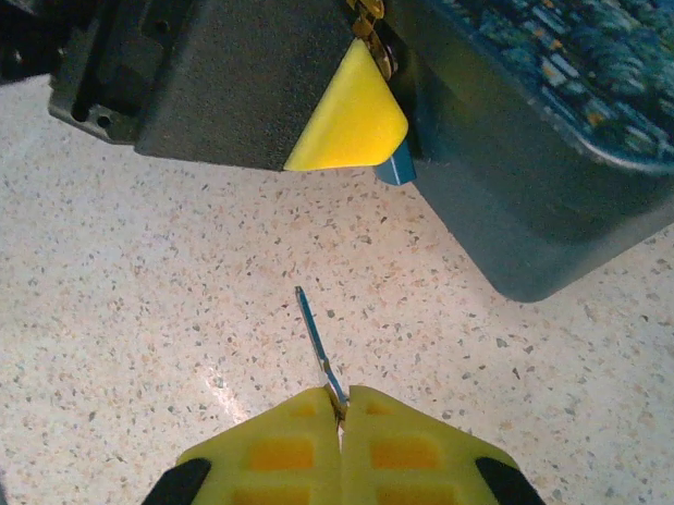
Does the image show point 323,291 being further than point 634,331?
Yes

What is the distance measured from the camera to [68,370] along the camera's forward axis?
22.9cm

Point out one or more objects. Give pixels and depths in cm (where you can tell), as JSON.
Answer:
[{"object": "box", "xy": [529, 151], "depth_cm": 7.7}, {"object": "key", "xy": [315, 342]}]

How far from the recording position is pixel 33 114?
30.9cm

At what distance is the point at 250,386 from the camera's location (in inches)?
7.54

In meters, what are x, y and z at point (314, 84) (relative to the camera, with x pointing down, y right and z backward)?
(-0.039, -0.005, -0.098)

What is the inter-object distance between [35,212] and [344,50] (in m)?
0.269

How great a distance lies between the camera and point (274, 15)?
0.088 m

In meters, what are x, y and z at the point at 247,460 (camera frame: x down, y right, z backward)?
(0.032, -0.014, -0.066)

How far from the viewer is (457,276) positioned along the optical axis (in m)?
0.176

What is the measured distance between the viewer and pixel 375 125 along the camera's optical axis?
0.381 feet

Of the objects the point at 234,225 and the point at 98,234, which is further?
the point at 98,234

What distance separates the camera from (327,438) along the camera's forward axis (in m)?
0.069

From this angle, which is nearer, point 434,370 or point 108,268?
point 434,370

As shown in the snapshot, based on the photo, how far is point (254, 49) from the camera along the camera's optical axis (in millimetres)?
91

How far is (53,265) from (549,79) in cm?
28.1

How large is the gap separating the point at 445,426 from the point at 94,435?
0.678 ft

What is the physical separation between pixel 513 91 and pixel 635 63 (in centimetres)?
1.9
